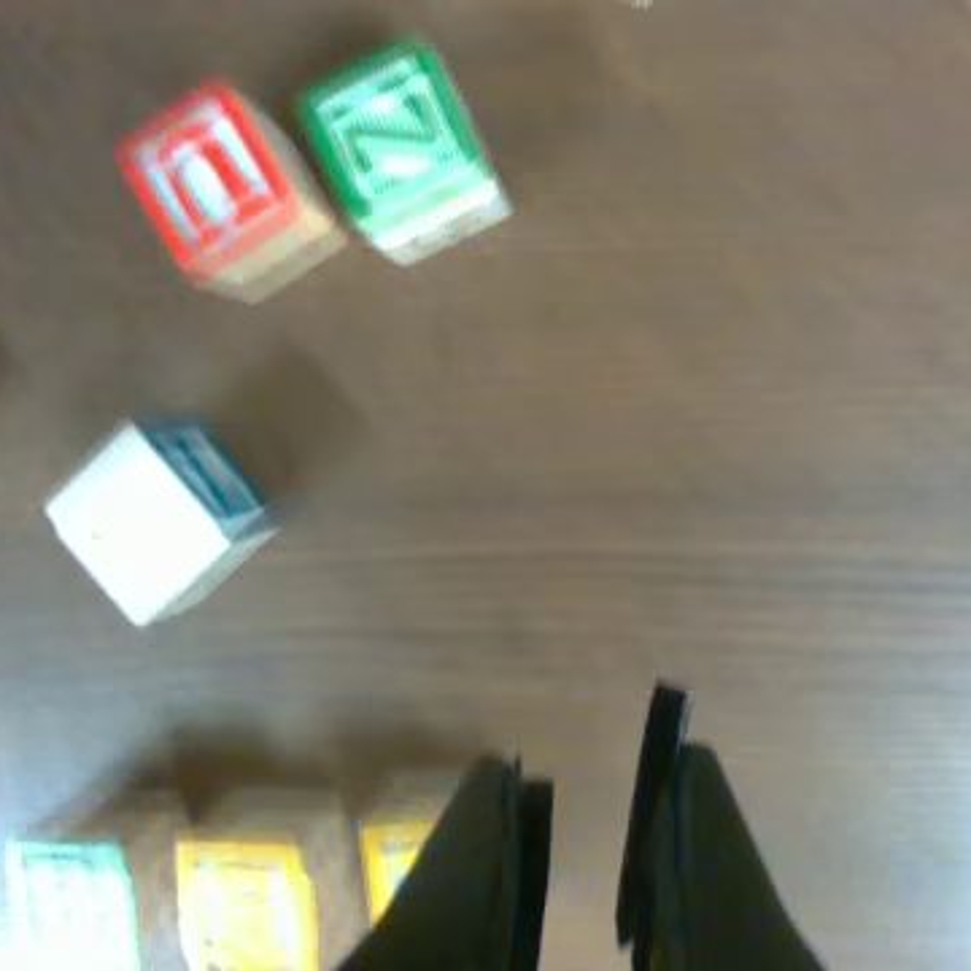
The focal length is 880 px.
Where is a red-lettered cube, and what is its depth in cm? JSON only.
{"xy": [217, 176], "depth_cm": 18.6}
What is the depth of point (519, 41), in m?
0.21
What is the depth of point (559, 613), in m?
0.22
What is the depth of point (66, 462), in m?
0.23
